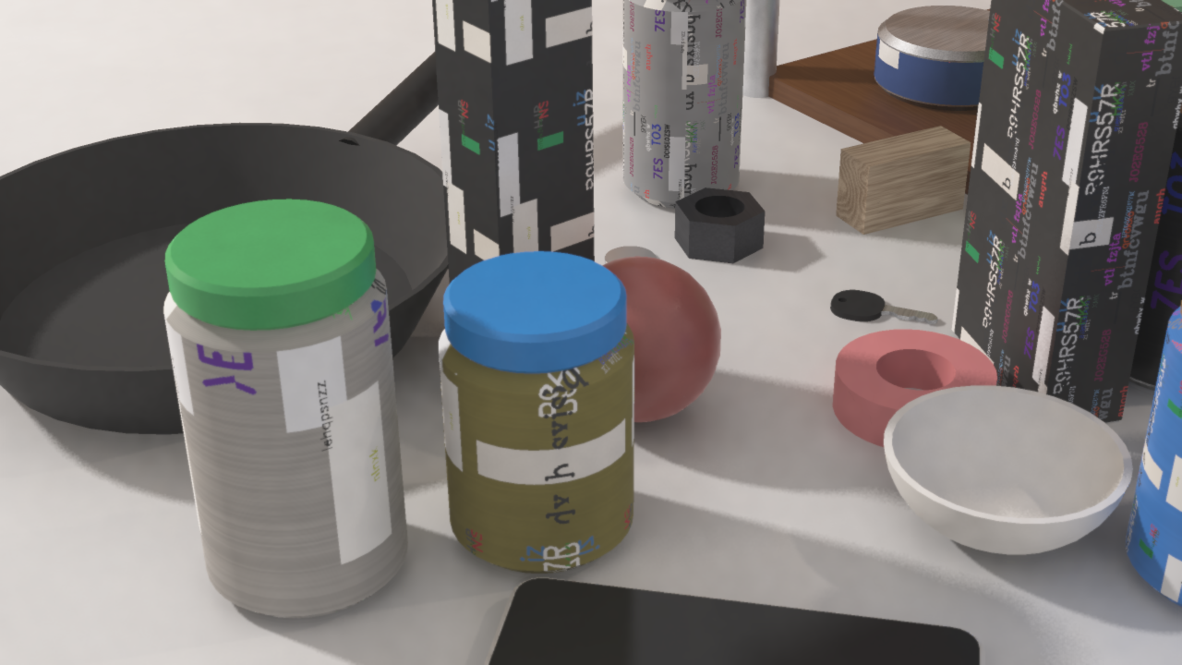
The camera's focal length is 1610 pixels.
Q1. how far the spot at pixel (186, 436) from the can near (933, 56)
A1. about 51.5 centimeters

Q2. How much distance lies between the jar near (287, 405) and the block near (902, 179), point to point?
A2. about 39.6 centimeters

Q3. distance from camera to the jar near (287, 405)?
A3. about 50.5 centimeters

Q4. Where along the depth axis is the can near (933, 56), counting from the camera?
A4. about 88.9 centimeters

